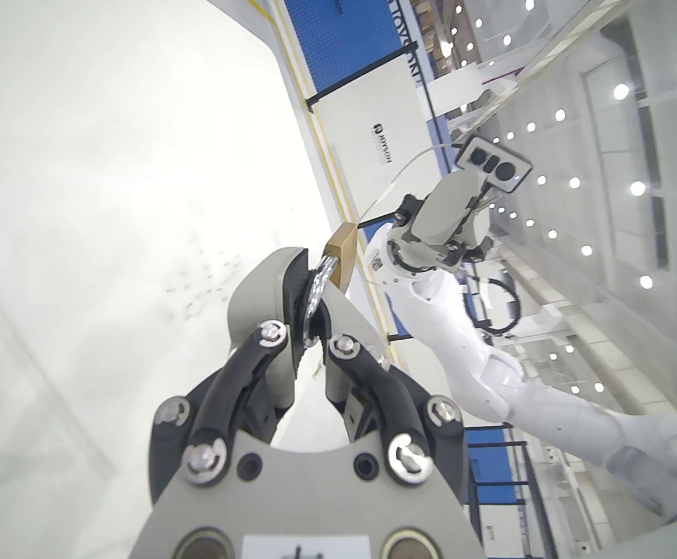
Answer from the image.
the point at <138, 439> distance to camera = 0.185 meters
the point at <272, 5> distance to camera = 2.393 meters
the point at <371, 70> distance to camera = 2.573 meters
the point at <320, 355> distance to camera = 0.498 meters
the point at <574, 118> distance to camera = 6.240 meters
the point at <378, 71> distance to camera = 2.563 meters
